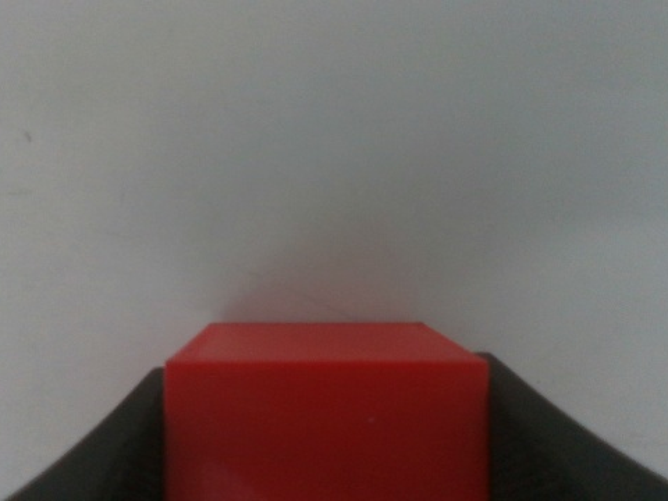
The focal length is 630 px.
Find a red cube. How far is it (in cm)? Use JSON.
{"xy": [324, 411], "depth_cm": 10.8}
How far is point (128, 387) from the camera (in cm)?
15.7
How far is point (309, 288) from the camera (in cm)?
16.1
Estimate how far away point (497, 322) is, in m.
0.164
